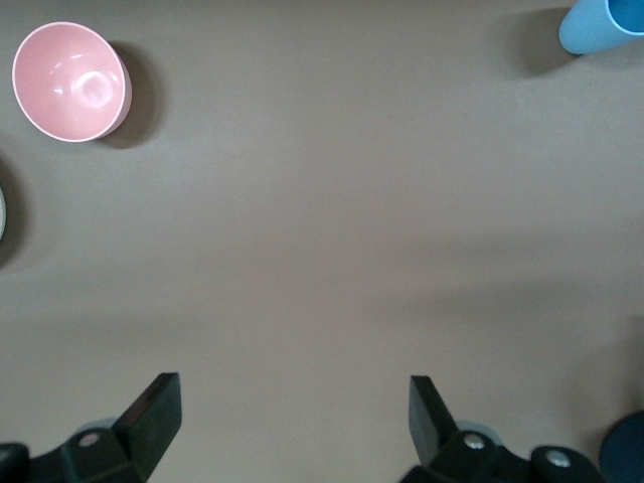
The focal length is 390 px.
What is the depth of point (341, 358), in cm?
56.6
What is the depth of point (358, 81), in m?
0.50
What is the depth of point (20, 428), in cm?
60.1
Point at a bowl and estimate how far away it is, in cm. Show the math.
Location: (72, 88)
Edges: (31, 122), (109, 44)
Size in pixels = √((109 − 31)² + (122 − 44)²) = 110 px
Actual size ≈ 13.6 cm
Distance = focal length × actual size / size in pixels = 390 × 13.6 / 110 = 48.2 cm
